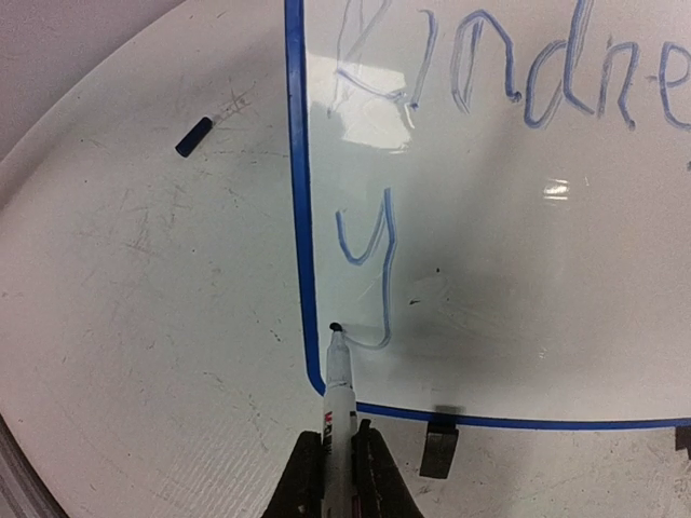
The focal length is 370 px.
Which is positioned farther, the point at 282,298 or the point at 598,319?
the point at 282,298

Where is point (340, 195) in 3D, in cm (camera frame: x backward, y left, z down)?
(-11.4, -0.1, -2.0)

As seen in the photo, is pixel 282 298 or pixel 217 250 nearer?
pixel 282 298

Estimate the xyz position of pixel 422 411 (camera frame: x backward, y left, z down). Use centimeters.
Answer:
(-15.0, -3.7, 6.7)

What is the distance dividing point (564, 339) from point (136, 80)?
498mm

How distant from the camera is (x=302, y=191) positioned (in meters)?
0.116

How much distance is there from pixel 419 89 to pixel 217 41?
416 millimetres

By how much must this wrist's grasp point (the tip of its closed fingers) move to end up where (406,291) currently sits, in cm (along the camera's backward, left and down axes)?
(-3.1, -2.1, -4.0)

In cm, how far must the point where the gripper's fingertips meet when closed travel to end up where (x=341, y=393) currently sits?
1.7

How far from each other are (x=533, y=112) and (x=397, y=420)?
150mm

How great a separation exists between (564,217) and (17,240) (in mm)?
430

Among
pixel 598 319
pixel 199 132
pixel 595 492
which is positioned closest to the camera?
pixel 598 319

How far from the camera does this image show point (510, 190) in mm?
101

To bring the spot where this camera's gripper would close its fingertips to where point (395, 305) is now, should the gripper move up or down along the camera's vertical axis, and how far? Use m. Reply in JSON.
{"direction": "up", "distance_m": 0.035}

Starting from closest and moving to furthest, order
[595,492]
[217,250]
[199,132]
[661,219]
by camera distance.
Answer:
1. [661,219]
2. [595,492]
3. [217,250]
4. [199,132]

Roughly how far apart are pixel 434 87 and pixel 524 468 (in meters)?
0.176

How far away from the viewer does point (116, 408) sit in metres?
0.190

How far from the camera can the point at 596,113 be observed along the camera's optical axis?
83 mm

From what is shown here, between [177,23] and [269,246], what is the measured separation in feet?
1.567

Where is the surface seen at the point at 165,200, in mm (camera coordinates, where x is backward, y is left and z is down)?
(-267, 134, -46)

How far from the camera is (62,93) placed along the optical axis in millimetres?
422

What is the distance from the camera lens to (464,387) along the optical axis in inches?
5.48

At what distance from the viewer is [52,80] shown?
0.397 m

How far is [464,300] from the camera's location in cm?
12.1

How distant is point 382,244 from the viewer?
0.389 feet

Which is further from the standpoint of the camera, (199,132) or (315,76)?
(199,132)

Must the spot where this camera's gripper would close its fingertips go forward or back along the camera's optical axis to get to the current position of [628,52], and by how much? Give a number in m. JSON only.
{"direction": "back", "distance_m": 0.022}
